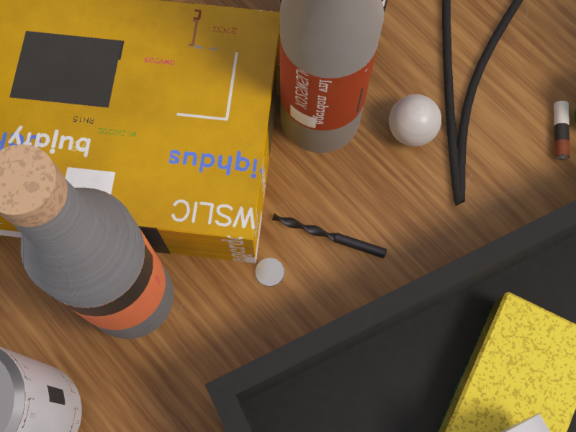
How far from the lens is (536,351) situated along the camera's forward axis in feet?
1.550

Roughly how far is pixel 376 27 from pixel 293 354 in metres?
0.193

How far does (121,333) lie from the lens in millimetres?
484

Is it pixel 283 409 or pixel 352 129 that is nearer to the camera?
pixel 283 409

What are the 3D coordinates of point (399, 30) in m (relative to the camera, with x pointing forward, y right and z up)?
(0.582, 0.087, 0.145)

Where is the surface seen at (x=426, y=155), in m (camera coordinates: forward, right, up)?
(0.550, 0.102, 0.045)

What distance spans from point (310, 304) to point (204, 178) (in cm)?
11.6

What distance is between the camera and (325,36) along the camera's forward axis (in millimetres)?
406

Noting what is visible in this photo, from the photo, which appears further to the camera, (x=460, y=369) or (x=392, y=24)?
(x=392, y=24)

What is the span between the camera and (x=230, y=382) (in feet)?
1.396

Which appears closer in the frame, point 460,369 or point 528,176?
point 460,369

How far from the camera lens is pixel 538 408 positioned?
0.462 metres

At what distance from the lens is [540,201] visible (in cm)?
53.9

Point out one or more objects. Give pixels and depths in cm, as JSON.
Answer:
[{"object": "bottle", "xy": [83, 246], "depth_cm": 34.7}, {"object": "battery", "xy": [561, 130], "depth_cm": 54.5}]

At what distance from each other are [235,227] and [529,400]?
0.213 meters

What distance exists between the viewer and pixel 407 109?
0.521m

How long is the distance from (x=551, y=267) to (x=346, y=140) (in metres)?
0.170

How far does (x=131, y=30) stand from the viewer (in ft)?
1.672
